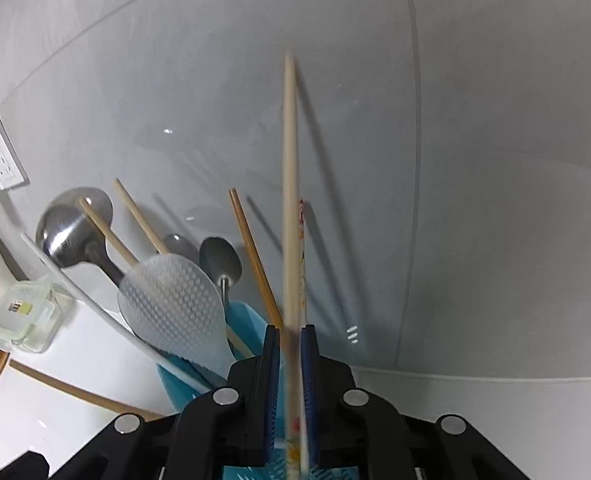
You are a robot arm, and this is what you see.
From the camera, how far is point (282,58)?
131 mm
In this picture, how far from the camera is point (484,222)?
154 mm
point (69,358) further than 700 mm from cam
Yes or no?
no
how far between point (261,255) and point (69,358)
380 mm
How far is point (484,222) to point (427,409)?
196 mm
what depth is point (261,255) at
225 mm
